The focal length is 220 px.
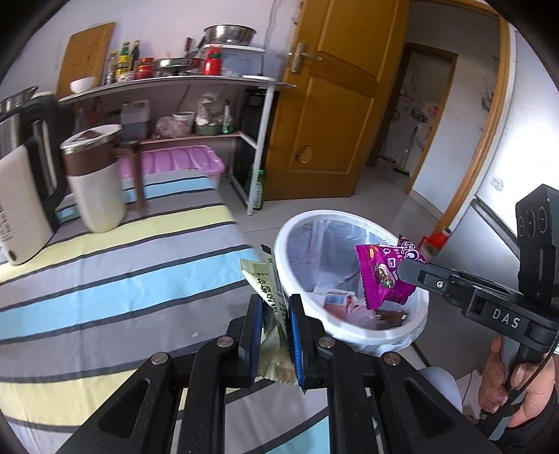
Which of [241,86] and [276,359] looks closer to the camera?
[276,359]

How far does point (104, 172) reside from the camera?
0.612 ft

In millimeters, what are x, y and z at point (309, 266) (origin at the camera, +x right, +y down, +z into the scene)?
(60, 42, 397)

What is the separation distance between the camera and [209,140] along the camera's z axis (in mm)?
1126

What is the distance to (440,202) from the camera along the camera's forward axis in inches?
74.10

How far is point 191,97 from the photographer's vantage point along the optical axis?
959 millimetres

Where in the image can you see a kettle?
[24,196]

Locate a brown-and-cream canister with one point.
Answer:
(94, 178)

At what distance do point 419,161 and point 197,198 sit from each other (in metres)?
2.57

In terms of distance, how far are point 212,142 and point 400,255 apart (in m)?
1.27

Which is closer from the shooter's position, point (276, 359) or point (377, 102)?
point (276, 359)

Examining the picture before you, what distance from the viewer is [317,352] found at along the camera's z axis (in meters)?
0.08

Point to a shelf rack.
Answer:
(196, 84)

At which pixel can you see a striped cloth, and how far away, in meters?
[115,290], 0.179 meters

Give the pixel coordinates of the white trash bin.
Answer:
(353, 334)

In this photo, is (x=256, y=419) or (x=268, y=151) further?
(x=268, y=151)

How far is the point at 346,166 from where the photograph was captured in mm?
1418

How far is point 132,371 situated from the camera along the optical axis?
0.13 metres

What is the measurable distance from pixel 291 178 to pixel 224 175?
1.573 ft

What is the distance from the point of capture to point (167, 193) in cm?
32.5

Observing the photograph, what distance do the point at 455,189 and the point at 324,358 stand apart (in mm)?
2570

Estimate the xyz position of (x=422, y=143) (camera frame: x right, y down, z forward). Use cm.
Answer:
(242.7, -168.8, 269.1)
